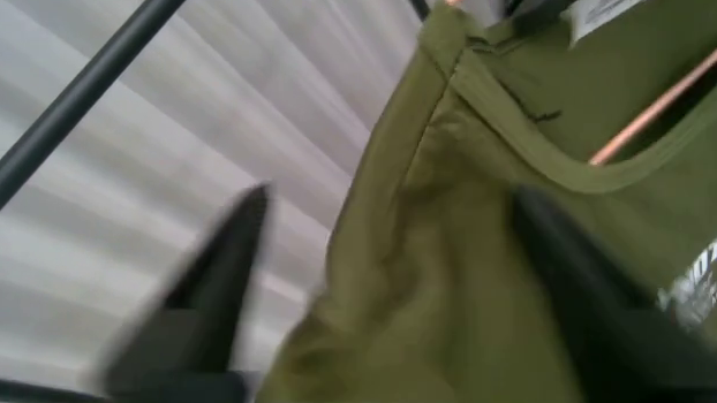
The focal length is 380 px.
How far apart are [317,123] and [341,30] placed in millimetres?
303

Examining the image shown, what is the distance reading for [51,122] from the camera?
0.446 m

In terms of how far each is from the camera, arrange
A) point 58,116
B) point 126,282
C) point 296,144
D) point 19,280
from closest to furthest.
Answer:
point 58,116, point 19,280, point 126,282, point 296,144

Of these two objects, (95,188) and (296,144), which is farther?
(296,144)

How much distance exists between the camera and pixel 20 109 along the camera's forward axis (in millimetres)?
762

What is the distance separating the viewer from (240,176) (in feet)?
3.684

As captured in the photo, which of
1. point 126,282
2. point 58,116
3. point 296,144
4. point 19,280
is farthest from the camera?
point 296,144

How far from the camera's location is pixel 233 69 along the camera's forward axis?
101.8cm

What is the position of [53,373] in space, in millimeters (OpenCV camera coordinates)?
(-770, 435, 941)

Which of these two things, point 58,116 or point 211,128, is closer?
point 58,116

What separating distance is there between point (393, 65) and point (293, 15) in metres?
0.423

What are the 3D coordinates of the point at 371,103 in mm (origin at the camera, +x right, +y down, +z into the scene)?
(47, -353, 1345)

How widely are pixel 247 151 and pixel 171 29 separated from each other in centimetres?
36.5

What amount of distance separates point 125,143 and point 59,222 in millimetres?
237

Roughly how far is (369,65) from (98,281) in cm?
103.4

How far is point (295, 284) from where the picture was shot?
4.486 feet

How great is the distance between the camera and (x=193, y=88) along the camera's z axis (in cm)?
97.1

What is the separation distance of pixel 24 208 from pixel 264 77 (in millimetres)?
650

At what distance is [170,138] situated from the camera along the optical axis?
0.973 meters

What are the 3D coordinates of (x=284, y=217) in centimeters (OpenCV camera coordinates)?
(-25.0, 5.2, 126.0)

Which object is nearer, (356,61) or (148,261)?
(148,261)

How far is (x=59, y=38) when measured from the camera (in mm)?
767

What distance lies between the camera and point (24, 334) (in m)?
0.888
